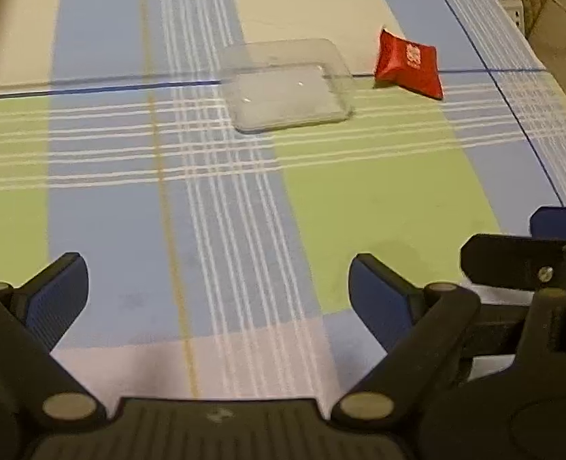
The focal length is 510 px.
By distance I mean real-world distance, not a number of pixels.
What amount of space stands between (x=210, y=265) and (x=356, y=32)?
0.793ft

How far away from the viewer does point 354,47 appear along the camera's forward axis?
390 mm

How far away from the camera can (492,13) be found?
0.47 m

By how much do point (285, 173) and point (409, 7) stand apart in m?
0.24

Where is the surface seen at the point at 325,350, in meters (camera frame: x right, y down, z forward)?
(0.024, 0.066, 0.274)

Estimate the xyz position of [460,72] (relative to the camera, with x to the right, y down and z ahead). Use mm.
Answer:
(157, -130, 408)

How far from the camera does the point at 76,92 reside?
0.31m

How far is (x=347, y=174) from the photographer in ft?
1.09

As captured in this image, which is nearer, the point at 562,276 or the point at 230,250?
the point at 562,276

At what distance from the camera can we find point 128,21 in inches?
13.73

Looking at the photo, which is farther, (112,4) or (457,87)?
(457,87)

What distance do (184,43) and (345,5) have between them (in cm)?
15.6

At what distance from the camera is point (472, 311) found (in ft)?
0.30

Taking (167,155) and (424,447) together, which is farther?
(167,155)

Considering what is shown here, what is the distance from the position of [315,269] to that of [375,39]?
0.713 feet

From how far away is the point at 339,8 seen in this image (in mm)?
409

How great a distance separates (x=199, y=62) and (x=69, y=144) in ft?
0.37

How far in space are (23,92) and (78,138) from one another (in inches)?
2.25

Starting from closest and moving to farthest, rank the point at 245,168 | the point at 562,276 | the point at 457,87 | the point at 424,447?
the point at 424,447
the point at 562,276
the point at 245,168
the point at 457,87

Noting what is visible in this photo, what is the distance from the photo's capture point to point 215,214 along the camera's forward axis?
0.30 meters

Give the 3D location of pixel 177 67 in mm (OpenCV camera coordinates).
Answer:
(-74, -114, 340)

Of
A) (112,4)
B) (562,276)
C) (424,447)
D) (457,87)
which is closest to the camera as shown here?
(424,447)

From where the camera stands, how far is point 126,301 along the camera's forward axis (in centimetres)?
26.1
